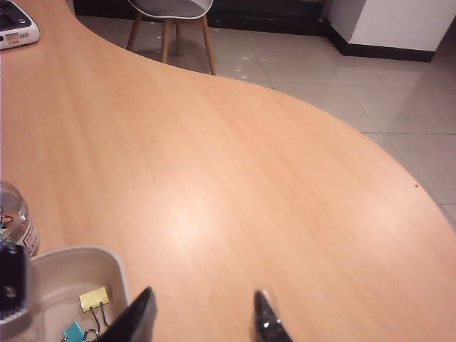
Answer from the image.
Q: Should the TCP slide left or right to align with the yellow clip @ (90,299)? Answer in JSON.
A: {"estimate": "left"}
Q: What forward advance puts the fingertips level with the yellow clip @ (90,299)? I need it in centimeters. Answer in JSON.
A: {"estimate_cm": 14.9}
